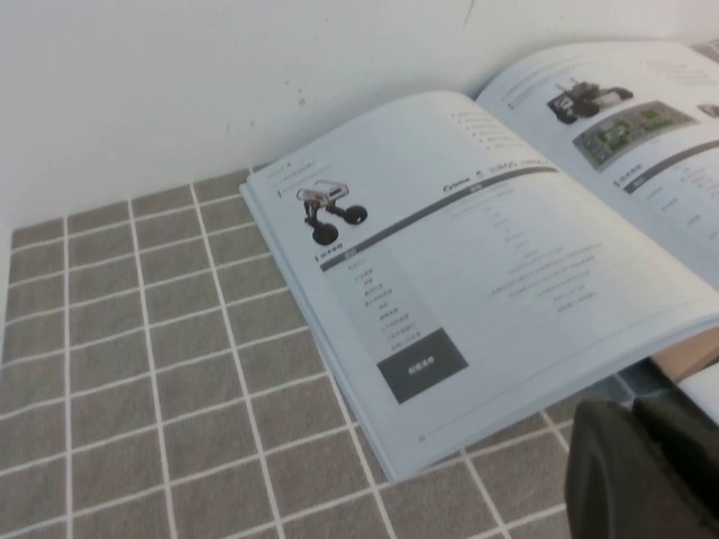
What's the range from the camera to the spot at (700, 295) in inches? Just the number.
14.6
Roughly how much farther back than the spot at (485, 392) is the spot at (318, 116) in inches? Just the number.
8.1
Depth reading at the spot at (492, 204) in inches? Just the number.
17.5
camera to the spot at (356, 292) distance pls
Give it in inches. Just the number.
16.8
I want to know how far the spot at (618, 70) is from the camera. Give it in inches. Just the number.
22.1
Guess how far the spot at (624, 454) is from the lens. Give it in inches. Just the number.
3.5
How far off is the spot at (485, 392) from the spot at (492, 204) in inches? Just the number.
5.6
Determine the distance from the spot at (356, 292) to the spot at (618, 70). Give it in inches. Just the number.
12.2
